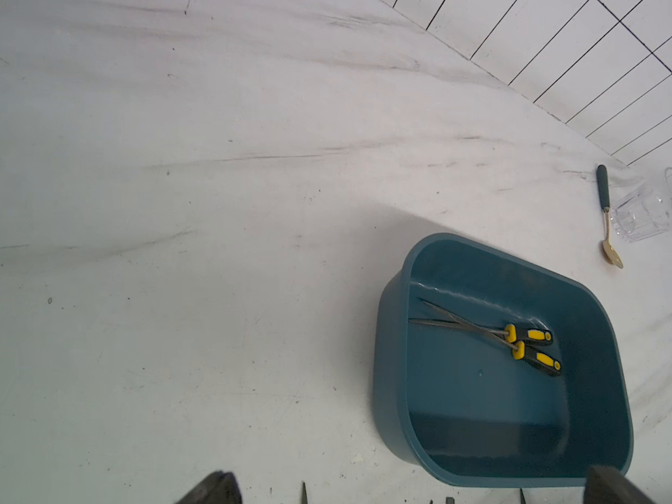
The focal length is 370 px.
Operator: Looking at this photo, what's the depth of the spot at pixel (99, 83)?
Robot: 0.286 m.
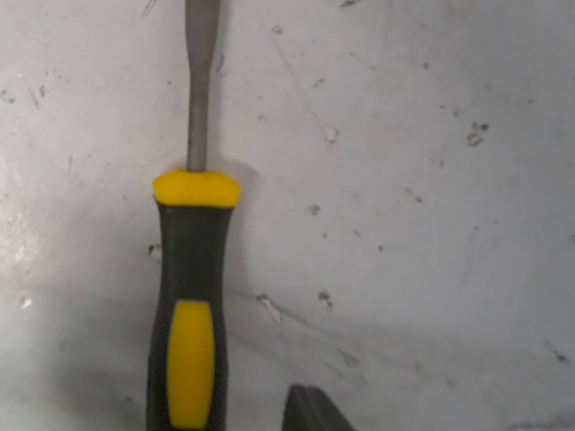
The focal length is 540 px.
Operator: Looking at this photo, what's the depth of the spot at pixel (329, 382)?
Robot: 0.128 m.
